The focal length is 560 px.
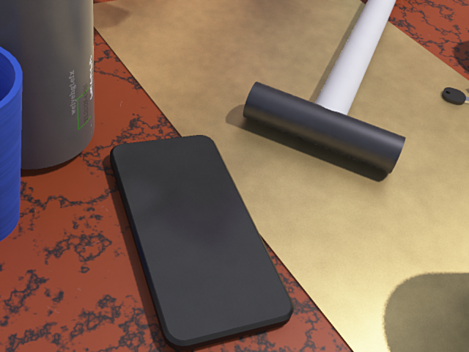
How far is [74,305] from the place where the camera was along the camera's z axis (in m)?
0.281

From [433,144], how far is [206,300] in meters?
0.232

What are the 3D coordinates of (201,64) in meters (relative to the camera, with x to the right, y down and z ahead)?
(-0.026, -0.088, 0.446)

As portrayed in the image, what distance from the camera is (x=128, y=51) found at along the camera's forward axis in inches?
17.42

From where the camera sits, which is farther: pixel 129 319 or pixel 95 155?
pixel 95 155

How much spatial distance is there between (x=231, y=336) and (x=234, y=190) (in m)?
0.096

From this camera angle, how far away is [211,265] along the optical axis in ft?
0.985

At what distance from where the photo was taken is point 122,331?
27.5 centimetres

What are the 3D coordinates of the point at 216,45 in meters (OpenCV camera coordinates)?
(-0.015, -0.109, 0.470)

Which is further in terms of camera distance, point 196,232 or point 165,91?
point 165,91

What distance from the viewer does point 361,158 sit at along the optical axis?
0.382 meters

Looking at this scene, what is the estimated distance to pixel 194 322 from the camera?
0.902 feet

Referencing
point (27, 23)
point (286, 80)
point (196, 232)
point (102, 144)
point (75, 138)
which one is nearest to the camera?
point (27, 23)

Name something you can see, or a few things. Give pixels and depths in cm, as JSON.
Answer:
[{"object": "hammer", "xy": [335, 101], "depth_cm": 39.7}, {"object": "key", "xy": [454, 96], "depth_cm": 47.0}]

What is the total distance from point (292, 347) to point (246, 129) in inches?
6.57

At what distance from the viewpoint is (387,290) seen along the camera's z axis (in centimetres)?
31.8

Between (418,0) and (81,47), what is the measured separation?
427mm

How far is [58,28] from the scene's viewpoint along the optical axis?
278mm
